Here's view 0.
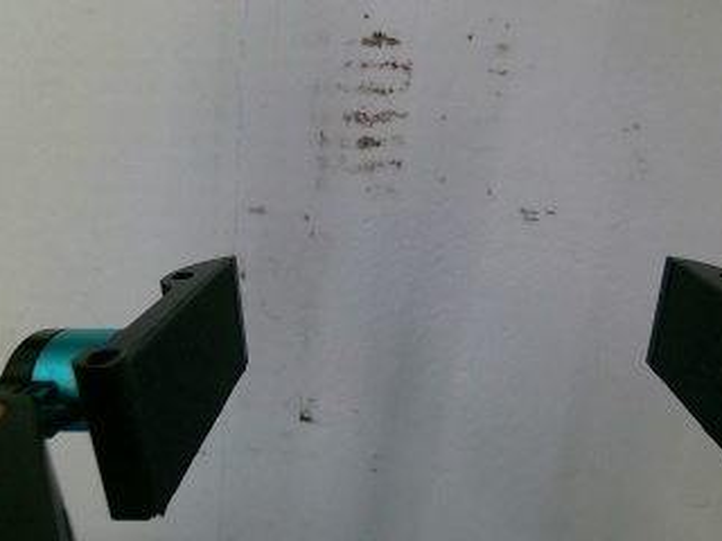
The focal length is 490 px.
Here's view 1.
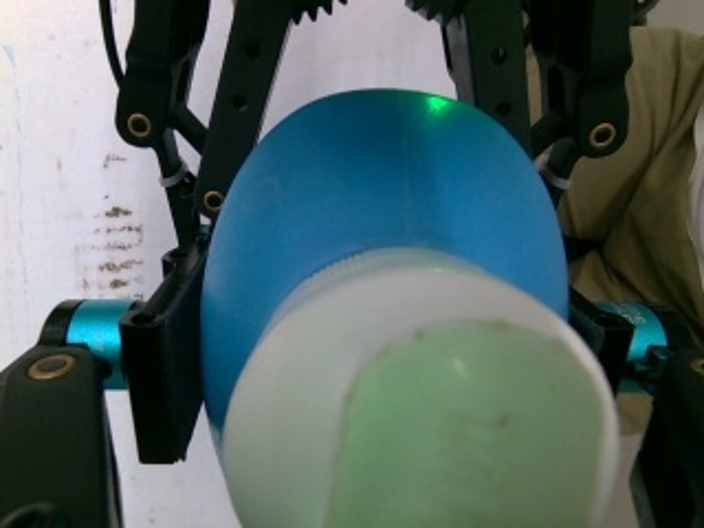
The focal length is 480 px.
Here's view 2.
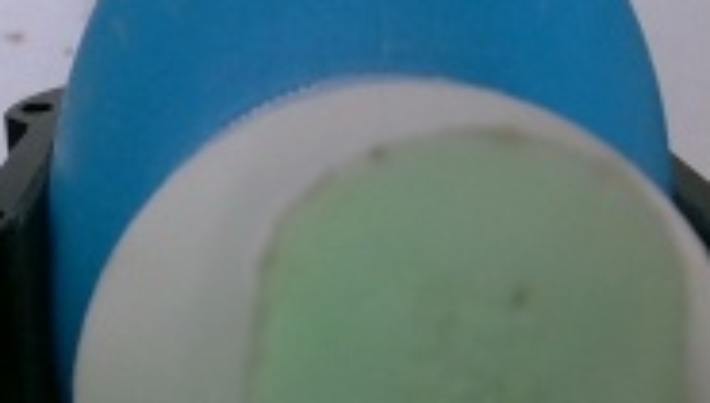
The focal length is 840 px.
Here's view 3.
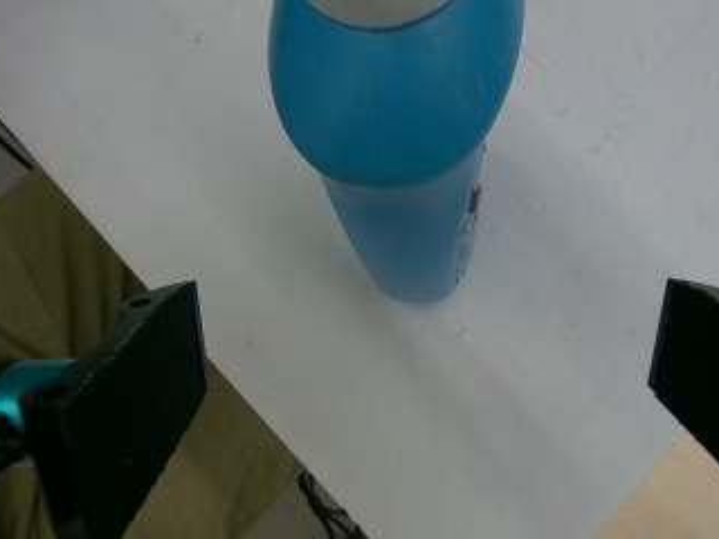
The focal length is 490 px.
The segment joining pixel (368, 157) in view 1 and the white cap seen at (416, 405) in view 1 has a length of 41 mm.
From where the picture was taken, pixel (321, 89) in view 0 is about 224 mm away.
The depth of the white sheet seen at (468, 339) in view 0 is 228 mm.
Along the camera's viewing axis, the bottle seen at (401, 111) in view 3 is 91 mm out.
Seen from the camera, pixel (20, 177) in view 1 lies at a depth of 283 mm.
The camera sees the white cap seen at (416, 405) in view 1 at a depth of 58 mm.
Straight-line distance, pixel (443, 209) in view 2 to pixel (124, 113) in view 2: 35 mm.
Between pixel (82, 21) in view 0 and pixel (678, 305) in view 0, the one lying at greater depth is pixel (82, 21) in view 0.
